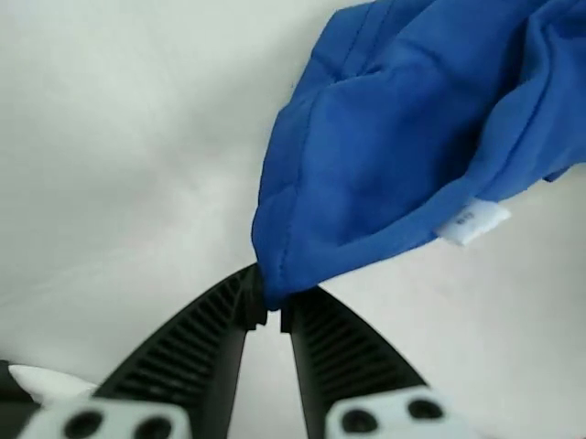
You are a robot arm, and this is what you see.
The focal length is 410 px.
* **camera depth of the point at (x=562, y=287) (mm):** 201
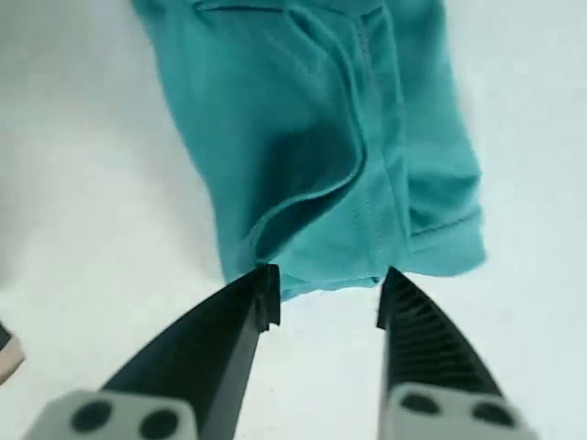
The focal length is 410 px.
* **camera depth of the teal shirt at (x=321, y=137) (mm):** 167
